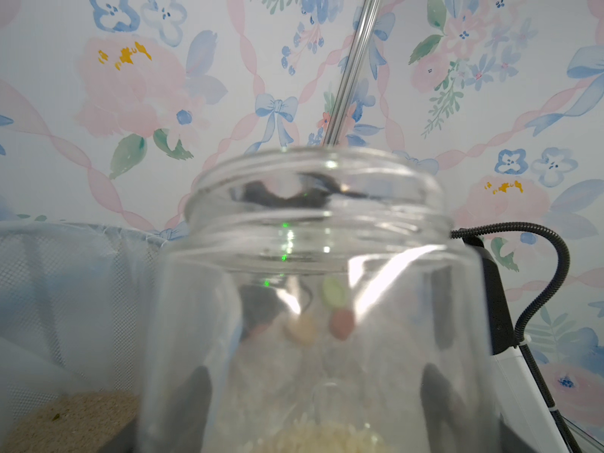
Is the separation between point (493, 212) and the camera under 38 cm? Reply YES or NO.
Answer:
NO
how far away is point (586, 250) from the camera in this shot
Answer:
49.9 cm
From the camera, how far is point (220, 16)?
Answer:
48.7 cm
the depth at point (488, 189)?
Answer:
59.6 cm
